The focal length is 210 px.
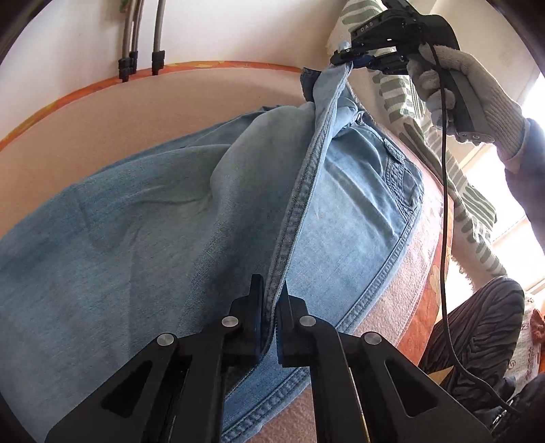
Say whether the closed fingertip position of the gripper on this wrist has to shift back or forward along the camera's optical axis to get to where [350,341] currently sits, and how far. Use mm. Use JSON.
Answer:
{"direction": "back", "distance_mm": 62}

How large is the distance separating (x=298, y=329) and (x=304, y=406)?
0.09 metres

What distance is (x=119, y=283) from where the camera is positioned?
0.11m

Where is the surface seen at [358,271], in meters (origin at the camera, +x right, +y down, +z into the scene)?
(0.076, 0.037, 0.168)

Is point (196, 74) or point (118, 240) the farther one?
point (196, 74)

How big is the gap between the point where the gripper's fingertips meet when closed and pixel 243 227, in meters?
0.04

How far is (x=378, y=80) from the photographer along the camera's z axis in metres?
0.45

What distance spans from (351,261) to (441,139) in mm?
1030

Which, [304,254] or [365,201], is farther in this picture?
[365,201]

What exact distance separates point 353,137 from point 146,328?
317 millimetres

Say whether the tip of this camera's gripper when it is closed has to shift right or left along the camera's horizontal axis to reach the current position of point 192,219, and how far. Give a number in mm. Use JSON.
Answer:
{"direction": "left", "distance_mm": 59}

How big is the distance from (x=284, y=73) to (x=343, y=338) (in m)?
0.64

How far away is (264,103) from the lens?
0.32 meters

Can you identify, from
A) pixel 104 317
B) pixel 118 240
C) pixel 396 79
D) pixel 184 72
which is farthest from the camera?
pixel 396 79

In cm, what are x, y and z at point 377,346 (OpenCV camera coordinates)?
(3.9, 4.3, 6.0)

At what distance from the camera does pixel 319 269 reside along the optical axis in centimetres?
15.6

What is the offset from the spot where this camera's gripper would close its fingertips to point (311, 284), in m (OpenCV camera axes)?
(0.030, 0.006, 0.018)

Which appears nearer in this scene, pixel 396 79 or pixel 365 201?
pixel 365 201

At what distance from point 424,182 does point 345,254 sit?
1.119 ft

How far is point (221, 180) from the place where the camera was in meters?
0.15

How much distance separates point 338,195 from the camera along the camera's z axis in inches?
7.92

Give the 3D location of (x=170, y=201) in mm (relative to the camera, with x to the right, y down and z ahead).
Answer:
(-82, -21, 158)

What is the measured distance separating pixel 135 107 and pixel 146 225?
226 millimetres

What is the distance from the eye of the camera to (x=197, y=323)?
116mm

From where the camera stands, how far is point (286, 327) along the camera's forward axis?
0.254 feet

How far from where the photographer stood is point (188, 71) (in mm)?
335

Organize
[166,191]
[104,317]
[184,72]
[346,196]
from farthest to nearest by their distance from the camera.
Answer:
[184,72], [346,196], [166,191], [104,317]
